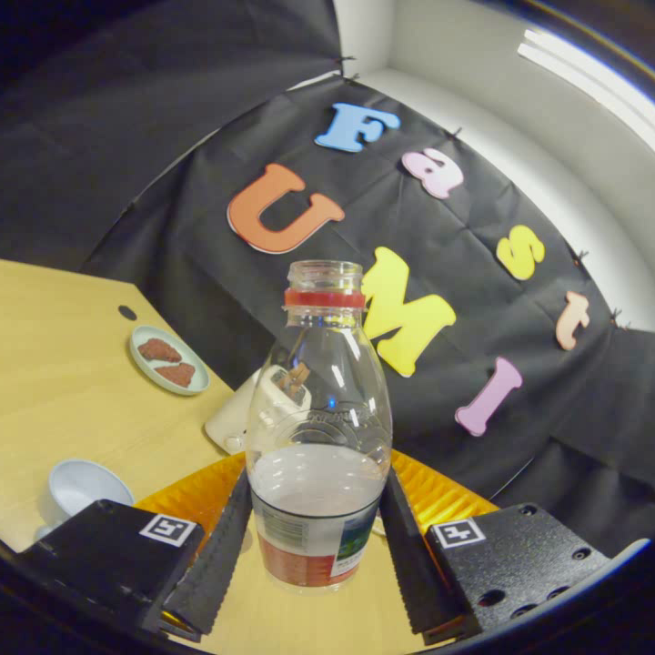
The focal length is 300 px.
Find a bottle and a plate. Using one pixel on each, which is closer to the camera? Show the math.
Bottle: pixel (319, 433), depth ≈ 9.4 cm
Plate: pixel (146, 333), depth ≈ 60.4 cm
Depths: 9.4 < 60.4
Closer: bottle
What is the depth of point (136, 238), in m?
0.806
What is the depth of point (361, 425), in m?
0.096
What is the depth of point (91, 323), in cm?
50.8
